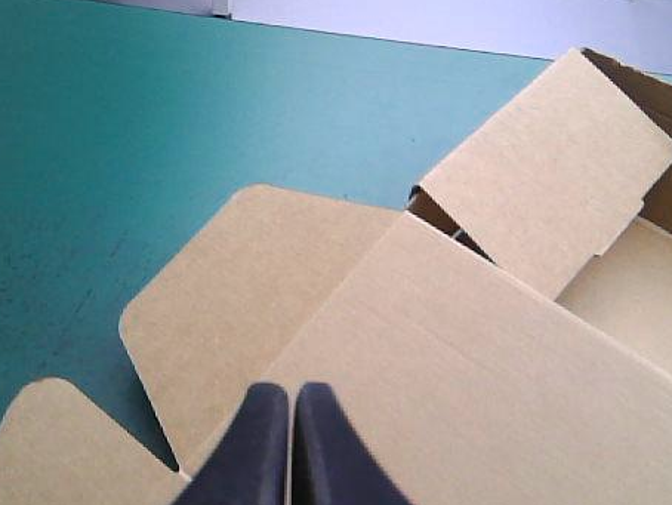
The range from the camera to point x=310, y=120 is 594 mm.
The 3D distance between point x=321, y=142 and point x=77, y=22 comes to 271 mm.
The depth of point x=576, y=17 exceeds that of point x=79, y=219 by 1388 mm.
